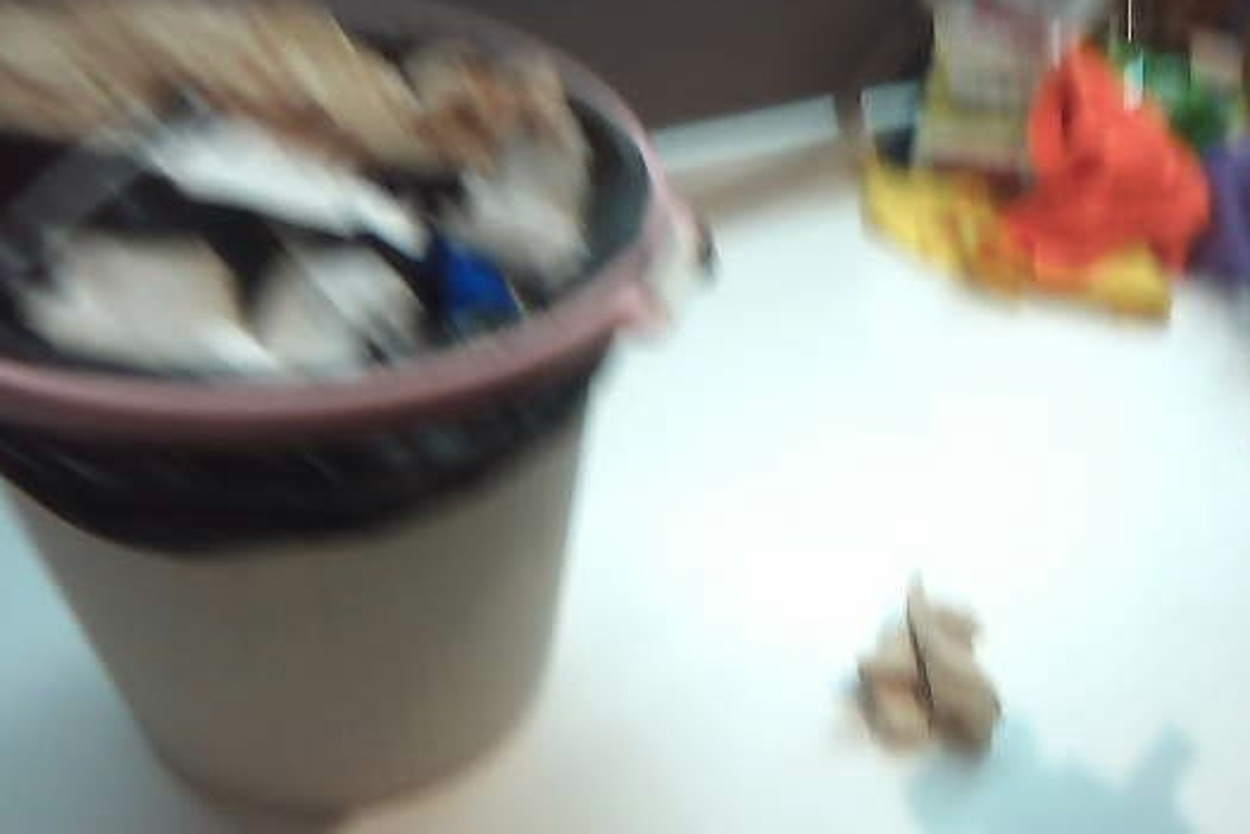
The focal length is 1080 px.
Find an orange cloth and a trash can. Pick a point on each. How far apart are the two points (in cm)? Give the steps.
Orange cloth: at (1120, 184), depth ~ 83.7 cm
Trash can: at (310, 573), depth ~ 32.6 cm
Difference across the image ~ 52.2 cm
Depth difference = 83.7 - 32.6 = 51.1 cm
Total distance = sqrt(difference across the image**2 + depth difference**2) = sqrt(52.2**2 + 51.1**2) = 73.0 cm
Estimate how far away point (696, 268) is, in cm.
39.0
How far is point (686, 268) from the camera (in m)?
0.352
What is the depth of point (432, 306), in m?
0.349
